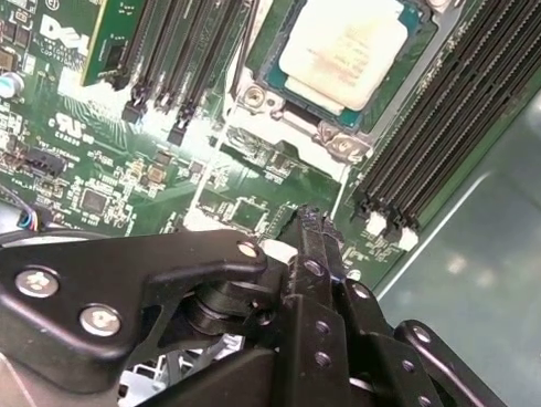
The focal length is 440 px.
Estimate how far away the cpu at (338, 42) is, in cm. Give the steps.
Real span ≈ 4.4 cm
Edge pixels: (297, 20), (389, 70)
Span in pixels = √((389 - 297)² + (70 - 20)²) = 105 px
Depth = focal length · real span / span in pixels = 440 · 4.4 / 105 = 18.4 cm
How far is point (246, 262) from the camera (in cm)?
10.8
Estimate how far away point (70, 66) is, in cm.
18.6
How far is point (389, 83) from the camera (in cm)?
19.3
